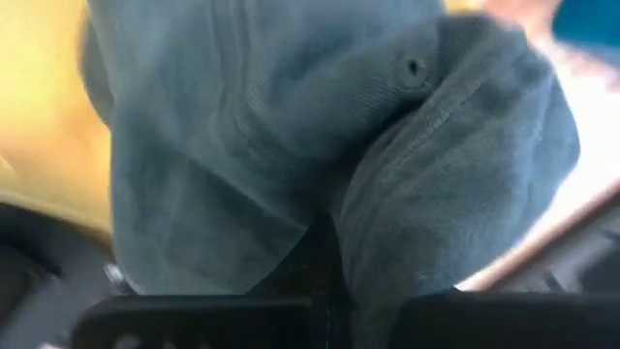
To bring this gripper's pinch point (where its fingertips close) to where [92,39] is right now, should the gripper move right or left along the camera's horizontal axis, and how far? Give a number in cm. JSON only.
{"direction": "left", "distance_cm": 13.1}

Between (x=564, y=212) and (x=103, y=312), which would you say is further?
(x=564, y=212)

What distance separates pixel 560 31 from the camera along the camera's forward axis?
0.238 m

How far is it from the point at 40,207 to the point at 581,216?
0.506 m

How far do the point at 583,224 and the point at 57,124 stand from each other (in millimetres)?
492

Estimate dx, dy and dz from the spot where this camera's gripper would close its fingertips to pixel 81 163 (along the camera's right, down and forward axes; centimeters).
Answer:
(-15.9, -2.7, 9.6)

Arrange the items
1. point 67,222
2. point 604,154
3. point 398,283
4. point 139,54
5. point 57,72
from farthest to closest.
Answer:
point 604,154, point 67,222, point 57,72, point 139,54, point 398,283

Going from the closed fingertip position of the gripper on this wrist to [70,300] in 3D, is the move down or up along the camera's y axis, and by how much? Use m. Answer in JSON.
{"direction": "down", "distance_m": 0.069}

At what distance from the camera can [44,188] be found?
0.673 ft

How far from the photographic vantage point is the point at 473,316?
0.036 m

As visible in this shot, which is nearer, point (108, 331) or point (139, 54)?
point (108, 331)

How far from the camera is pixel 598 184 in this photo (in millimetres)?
335

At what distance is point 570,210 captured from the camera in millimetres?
342

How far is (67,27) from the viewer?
0.573 ft

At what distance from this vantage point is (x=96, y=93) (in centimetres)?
18.4

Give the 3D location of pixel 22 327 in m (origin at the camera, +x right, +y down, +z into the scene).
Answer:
(-0.175, 0.093, 0.192)

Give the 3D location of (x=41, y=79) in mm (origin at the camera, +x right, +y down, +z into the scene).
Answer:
(-155, -57, 182)

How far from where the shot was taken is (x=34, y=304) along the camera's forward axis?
196mm

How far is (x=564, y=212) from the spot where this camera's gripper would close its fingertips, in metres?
0.357

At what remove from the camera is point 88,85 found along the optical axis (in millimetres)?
185

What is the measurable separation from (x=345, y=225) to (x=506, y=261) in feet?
1.136

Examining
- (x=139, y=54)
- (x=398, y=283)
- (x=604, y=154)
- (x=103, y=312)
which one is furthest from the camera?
(x=604, y=154)

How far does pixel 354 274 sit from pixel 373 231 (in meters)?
0.012

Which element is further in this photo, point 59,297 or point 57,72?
point 59,297

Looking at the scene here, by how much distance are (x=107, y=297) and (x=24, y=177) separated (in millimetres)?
98

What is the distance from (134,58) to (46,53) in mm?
68

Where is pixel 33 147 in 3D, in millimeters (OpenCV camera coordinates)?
(-171, -18, 195)
